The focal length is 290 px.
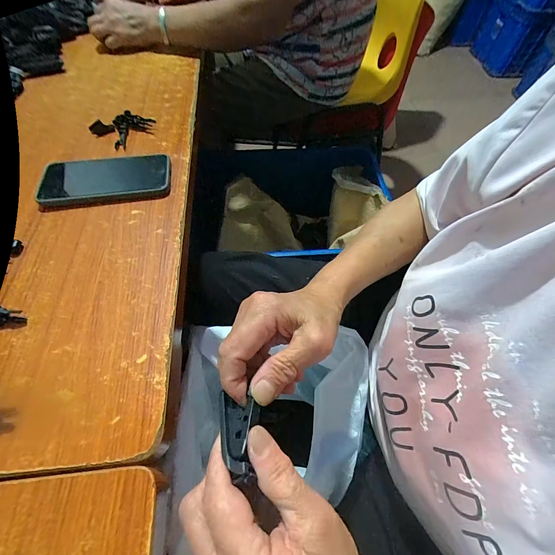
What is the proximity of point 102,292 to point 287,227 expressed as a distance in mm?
777

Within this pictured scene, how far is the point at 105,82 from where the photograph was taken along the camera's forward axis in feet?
1.826

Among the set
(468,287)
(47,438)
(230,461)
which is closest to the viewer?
(230,461)

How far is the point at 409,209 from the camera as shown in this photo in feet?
1.128

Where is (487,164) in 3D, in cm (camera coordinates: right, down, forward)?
(14.6, -7.9, 20.6)

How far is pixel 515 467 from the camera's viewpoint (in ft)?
0.566

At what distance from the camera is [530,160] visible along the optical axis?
0.184 m

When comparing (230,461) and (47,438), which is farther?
(47,438)

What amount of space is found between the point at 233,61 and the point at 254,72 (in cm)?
6.8

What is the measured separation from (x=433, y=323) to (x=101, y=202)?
408mm

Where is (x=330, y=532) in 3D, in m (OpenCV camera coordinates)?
(0.030, 0.143, 0.165)

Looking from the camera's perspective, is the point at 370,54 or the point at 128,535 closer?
the point at 128,535

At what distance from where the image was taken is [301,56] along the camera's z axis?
741 millimetres

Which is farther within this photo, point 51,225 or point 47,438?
point 51,225

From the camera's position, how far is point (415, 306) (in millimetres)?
247

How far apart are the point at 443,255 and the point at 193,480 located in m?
0.376

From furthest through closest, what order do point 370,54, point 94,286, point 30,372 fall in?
1. point 370,54
2. point 94,286
3. point 30,372

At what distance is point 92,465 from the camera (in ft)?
0.757

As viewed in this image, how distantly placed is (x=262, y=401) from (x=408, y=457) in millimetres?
136

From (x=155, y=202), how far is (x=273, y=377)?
287mm

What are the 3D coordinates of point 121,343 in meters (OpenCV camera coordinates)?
(-0.150, 0.063, 0.284)

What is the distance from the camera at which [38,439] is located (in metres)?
0.240

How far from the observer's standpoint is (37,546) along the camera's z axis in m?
0.208
